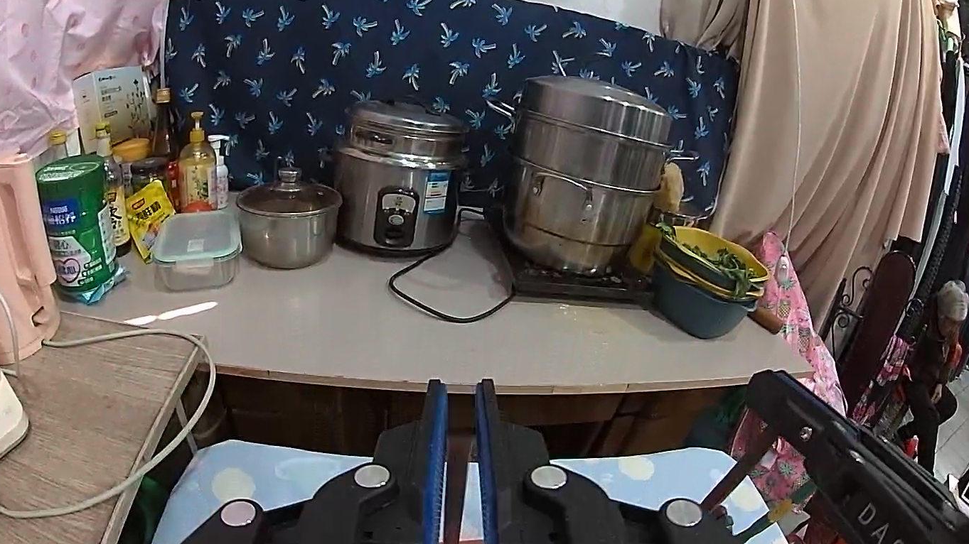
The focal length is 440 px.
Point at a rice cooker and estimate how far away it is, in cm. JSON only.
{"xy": [397, 167], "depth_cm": 70.9}
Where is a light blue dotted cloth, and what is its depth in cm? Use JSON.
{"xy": [212, 475], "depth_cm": 37.0}
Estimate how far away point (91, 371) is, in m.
0.36
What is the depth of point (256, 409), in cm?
64.4
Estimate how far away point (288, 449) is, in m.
0.43
